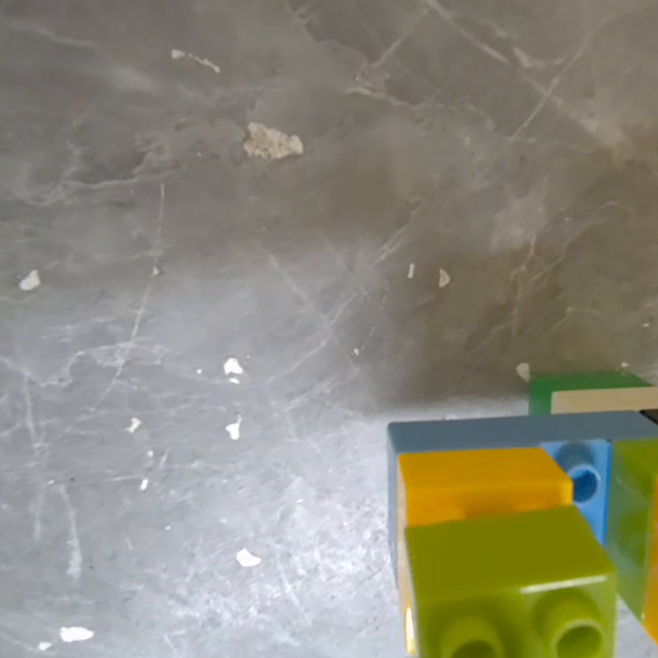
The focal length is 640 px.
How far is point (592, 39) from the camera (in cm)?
17.9
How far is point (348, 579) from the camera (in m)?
0.203
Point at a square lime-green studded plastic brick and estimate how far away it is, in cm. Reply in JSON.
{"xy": [511, 578], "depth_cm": 10.1}
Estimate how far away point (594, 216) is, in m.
0.190
